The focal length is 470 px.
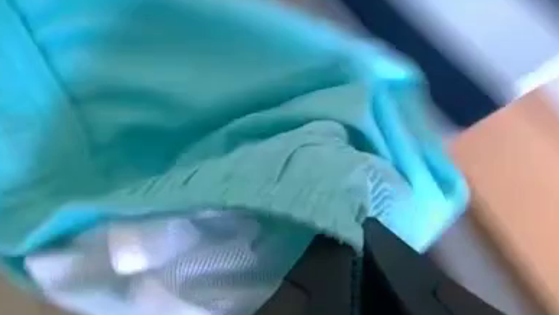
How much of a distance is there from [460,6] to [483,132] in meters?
0.189

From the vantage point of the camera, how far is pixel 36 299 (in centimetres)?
25.0

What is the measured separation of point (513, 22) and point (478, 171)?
6.86 inches

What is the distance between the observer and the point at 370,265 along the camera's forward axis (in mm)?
82

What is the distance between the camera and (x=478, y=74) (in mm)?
349

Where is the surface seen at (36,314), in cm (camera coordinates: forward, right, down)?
(24.7, -12.6, 8.1)

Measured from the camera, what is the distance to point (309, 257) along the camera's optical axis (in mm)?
82

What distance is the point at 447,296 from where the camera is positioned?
0.219 feet

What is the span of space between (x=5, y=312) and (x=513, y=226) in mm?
405

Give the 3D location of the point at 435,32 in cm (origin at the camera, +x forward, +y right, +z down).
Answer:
(35.5, 11.9, -9.5)

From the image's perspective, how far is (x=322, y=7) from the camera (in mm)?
425

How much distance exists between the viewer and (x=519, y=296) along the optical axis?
15.55 inches

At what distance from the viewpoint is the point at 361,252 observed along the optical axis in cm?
8.7

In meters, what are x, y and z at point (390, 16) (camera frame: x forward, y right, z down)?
(0.377, 0.090, -0.113)

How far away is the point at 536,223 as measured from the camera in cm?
44.6
